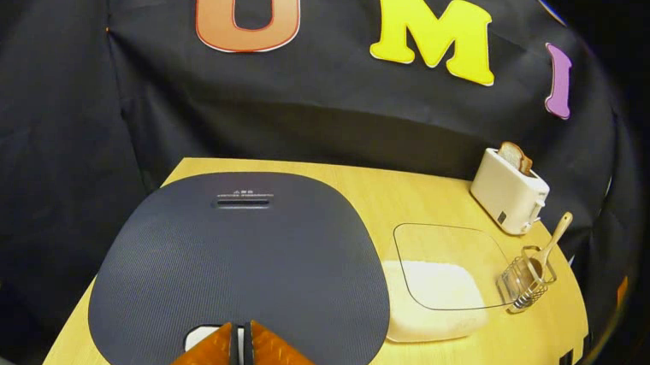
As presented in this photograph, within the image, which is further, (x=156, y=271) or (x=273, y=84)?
(x=273, y=84)

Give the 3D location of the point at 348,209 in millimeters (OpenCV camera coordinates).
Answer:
(21, 27, 239)

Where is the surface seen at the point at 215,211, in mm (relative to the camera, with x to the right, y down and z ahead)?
(-90, 26, 208)

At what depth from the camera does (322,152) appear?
2.458 ft

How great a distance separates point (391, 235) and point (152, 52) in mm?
789

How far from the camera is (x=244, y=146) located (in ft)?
2.386

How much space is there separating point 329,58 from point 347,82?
0.263ft

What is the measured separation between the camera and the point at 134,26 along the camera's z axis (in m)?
0.514

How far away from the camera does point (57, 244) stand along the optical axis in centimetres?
52.0

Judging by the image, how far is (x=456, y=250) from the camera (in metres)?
0.444

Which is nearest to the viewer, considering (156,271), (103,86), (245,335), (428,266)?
(245,335)

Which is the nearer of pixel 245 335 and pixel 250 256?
pixel 245 335

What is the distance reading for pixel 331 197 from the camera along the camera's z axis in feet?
0.826

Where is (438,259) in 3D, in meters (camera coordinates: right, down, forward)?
(0.201, 0.135, 0.420)

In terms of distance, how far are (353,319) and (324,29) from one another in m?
0.680

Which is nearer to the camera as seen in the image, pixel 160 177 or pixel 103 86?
pixel 103 86

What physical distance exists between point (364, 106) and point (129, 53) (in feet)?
2.227

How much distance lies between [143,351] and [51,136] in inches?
30.19

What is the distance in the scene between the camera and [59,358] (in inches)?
5.36

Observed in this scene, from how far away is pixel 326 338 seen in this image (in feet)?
0.429

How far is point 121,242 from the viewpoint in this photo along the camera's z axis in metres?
0.158

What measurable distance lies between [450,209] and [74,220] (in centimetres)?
108.8

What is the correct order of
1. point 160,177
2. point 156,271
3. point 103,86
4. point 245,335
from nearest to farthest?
point 245,335 < point 156,271 < point 103,86 < point 160,177
